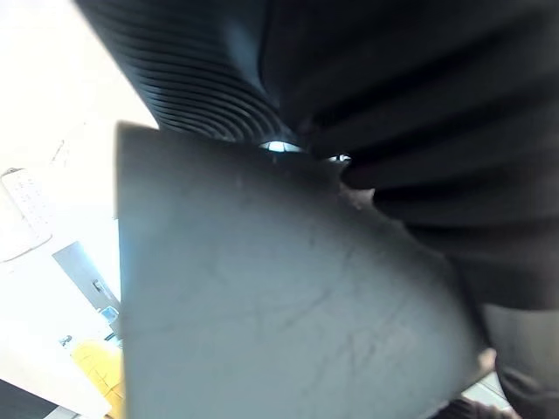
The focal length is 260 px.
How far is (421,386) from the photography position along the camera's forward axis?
0.07 meters

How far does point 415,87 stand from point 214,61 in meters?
0.05

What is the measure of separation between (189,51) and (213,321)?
0.06 m

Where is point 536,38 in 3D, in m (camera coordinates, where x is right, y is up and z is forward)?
(0.043, 0.030, 0.044)

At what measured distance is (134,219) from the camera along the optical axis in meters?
0.06

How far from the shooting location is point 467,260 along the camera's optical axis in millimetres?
68

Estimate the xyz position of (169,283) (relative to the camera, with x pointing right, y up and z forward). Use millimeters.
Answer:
(-28, -16, 62)

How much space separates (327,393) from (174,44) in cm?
8.9

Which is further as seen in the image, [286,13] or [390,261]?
[390,261]

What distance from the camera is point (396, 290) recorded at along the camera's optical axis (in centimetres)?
7.5

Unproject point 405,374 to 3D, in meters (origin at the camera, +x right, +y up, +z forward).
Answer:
(0.032, -0.041, 0.070)

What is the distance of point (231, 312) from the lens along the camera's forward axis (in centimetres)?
6.4

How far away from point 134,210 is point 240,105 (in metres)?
0.04

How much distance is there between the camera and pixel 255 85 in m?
0.07

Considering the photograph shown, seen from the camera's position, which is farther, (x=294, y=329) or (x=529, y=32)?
(x=294, y=329)

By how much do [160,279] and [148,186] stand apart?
0.02 metres

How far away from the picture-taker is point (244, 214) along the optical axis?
71 mm

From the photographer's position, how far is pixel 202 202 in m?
0.07

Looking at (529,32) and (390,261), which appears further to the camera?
(390,261)

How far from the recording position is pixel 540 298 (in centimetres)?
6.4

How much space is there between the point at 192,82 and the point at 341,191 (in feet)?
0.17
